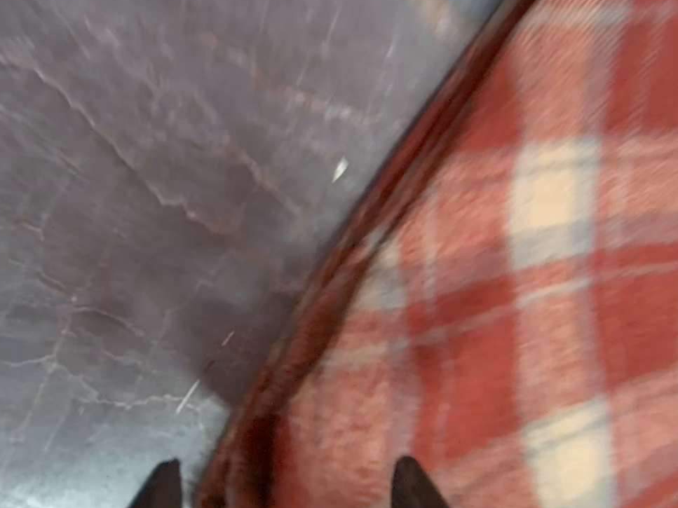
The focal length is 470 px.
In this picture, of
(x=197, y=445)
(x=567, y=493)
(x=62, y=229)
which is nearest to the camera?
(x=62, y=229)

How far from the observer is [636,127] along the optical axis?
17.8cm

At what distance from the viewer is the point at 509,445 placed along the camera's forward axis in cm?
16.8

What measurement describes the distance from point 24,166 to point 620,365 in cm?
20.7

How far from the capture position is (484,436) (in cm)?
16.2

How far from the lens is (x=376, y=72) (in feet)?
0.503

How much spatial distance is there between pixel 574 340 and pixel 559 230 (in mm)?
37

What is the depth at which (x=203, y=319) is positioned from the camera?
0.131 metres

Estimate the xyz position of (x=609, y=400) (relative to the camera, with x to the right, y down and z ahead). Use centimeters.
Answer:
(9.8, 5.0, 19.2)

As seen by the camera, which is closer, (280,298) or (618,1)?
(280,298)

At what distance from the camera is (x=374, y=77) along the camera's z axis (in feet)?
0.502

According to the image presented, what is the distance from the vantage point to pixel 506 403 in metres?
0.166

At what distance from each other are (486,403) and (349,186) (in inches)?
3.08

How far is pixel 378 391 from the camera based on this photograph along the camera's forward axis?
0.456 ft

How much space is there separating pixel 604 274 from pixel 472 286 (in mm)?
58

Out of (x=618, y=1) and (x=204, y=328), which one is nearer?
(x=204, y=328)

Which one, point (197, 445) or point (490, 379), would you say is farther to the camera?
point (490, 379)

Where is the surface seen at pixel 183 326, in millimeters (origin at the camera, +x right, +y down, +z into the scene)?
(-44, 19, 128)

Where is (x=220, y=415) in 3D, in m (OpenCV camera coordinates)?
(-0.035, 0.043, 0.135)

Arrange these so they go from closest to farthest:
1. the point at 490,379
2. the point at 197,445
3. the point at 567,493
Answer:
the point at 197,445 < the point at 490,379 < the point at 567,493

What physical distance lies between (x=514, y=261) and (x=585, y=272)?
0.106ft

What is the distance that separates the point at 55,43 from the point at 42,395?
0.082 metres

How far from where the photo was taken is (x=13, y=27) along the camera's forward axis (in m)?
0.103
